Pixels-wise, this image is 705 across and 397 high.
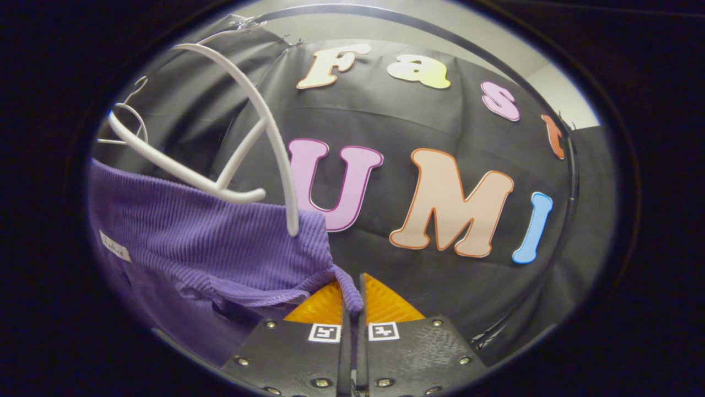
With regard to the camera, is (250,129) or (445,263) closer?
(445,263)

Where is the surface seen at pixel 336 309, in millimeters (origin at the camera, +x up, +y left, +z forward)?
(-71, 10, 86)

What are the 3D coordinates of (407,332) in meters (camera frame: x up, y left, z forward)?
(-0.066, -0.024, 0.056)

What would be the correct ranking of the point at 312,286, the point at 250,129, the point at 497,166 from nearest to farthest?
the point at 312,286 < the point at 497,166 < the point at 250,129

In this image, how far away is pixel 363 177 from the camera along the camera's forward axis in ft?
1.498

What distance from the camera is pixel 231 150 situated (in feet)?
1.641

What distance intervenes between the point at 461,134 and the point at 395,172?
0.836 feet

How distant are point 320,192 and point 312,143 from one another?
170 mm

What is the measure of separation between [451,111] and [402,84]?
194 mm

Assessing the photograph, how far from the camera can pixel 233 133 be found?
0.501m

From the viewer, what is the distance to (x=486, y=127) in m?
0.403

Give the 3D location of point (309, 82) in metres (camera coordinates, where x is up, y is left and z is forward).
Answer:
(0.518, 0.169, 0.499)

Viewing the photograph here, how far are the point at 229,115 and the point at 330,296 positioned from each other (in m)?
0.739

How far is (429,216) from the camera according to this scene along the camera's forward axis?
0.422 meters

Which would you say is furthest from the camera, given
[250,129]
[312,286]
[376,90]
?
[250,129]

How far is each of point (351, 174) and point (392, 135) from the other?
0.167 meters

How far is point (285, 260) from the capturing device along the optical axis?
0.435ft

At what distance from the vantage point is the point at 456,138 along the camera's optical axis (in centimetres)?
41.3

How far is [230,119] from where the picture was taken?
0.478 meters

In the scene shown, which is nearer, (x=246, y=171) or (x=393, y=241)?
(x=393, y=241)

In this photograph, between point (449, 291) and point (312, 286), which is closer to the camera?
point (312, 286)

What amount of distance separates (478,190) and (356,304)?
479 millimetres

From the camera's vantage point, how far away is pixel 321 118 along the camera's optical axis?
1.575ft
